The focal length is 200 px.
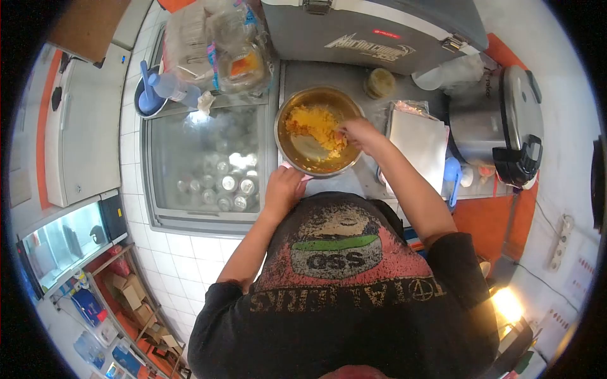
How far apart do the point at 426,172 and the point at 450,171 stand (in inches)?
5.79

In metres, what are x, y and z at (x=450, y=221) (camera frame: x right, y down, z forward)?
(0.286, 0.074, 0.310)

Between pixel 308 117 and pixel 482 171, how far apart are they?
881 millimetres

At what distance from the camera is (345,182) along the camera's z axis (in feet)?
2.011

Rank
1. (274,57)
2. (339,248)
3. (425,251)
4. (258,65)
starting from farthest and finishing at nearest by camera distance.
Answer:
1. (274,57)
2. (258,65)
3. (425,251)
4. (339,248)

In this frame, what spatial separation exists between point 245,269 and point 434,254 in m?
0.416

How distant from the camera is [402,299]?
170 mm

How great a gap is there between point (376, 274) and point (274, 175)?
351 mm

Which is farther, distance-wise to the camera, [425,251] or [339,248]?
[425,251]

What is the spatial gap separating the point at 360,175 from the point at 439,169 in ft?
1.031

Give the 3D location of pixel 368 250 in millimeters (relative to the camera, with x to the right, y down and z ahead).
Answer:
(86, 93, 258)

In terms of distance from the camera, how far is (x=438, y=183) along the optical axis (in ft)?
2.020

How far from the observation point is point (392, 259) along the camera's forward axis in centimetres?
22.8

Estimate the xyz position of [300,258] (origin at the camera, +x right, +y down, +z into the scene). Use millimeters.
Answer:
(-12, 104, 259)

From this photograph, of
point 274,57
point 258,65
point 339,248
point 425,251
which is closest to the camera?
point 339,248

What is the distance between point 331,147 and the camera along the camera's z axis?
23.14 inches

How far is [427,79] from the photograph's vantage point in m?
0.531

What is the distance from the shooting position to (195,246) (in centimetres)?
149.9

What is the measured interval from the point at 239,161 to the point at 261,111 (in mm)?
255

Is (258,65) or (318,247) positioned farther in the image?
(258,65)

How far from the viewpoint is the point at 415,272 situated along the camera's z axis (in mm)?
203

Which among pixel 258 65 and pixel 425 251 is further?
pixel 258 65

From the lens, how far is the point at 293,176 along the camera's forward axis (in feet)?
1.566
